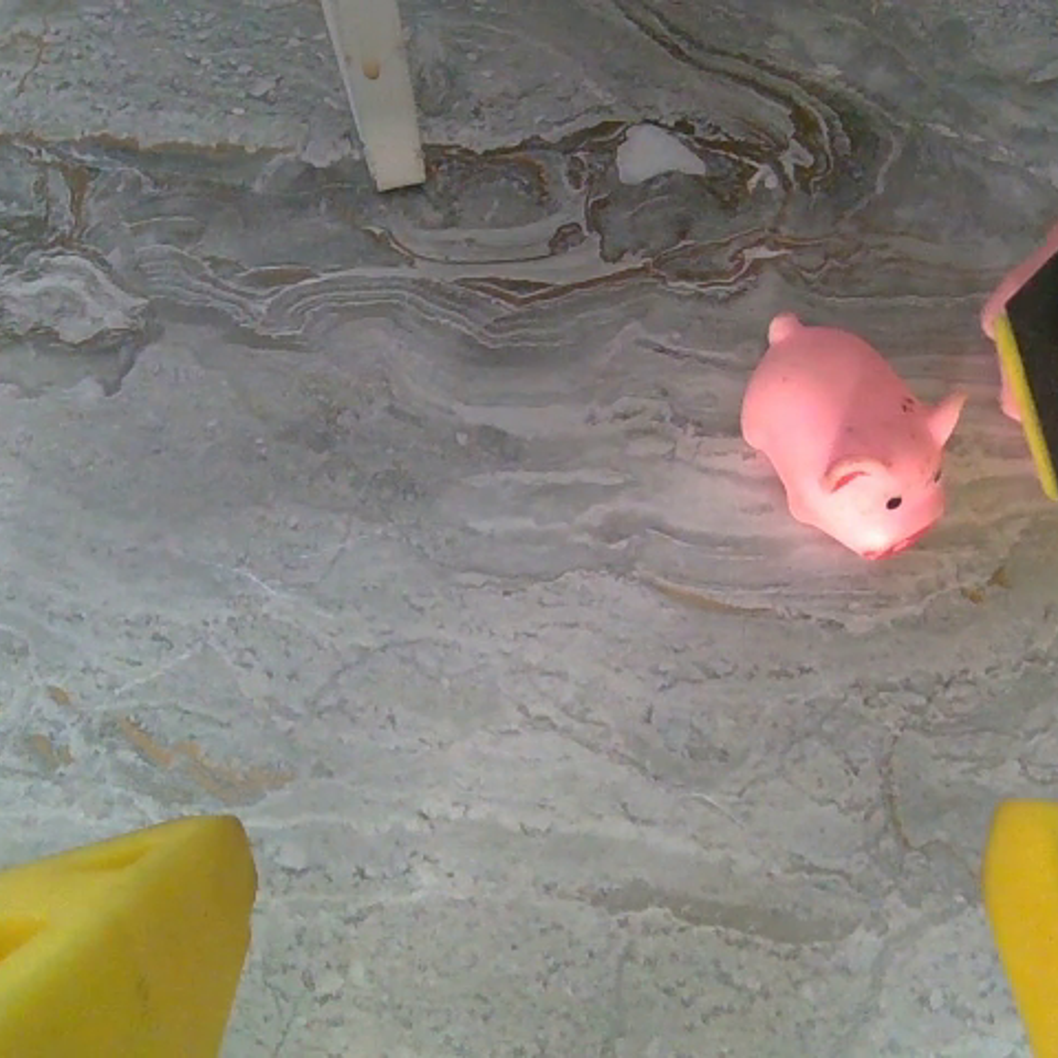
Q: To blur out the pink pig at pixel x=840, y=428 for privacy, which half of the image should I blur, left or right?
Options: left | right
A: right
Q: In photo terms, if a rope tied to the pink pig is pulled leftwards, does the pink pig move away from the centre or toward the centre?
Options: away from the centre | toward the centre
A: toward the centre
